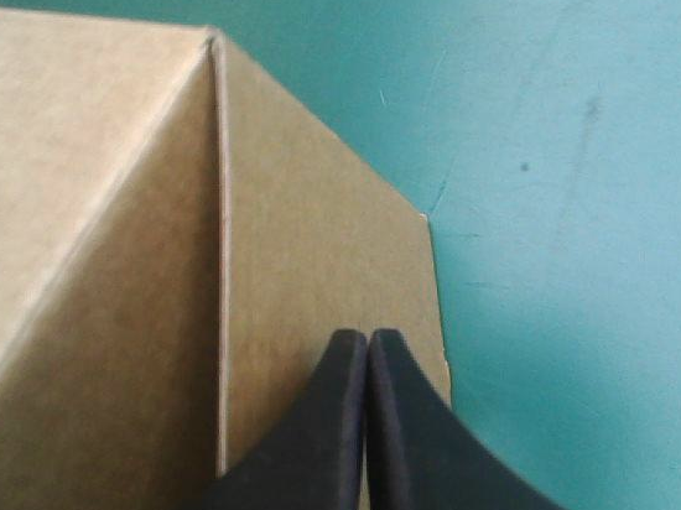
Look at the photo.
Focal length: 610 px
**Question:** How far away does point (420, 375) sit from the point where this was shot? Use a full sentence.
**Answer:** Along the camera's viewing axis, point (420, 375) is 10.0 centimetres out.

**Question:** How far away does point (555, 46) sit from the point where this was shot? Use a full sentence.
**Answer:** Along the camera's viewing axis, point (555, 46) is 26.6 centimetres out.

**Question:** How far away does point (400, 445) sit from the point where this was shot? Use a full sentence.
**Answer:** Along the camera's viewing axis, point (400, 445) is 8.1 centimetres out.

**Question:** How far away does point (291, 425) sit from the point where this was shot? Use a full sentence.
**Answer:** Along the camera's viewing axis, point (291, 425) is 8.6 centimetres out.

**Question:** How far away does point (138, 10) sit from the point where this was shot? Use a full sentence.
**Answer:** Along the camera's viewing axis, point (138, 10) is 33.8 centimetres out.

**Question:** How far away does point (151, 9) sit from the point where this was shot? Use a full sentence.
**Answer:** Along the camera's viewing axis, point (151, 9) is 33.5 centimetres out.

